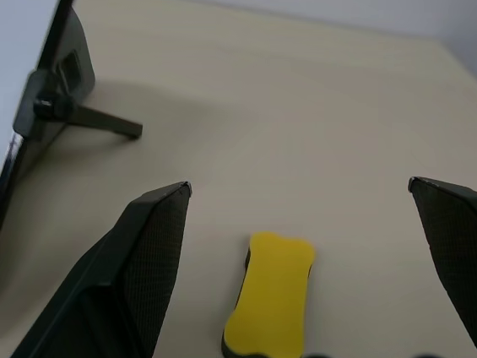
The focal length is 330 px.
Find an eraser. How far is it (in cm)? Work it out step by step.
Pixel: (272, 296)
Edge pixels: (238, 295), (306, 304)
Size in pixels = sqrt((306 - 238)^2 + (304 - 295)^2) = 69 px
Actual size: about 3.6 cm
Distance = focal length * actual size / size in pixels = 330 * 3.6 / 69 = 17.2 cm
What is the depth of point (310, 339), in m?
0.172
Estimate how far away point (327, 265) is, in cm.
20.3
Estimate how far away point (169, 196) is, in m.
0.086
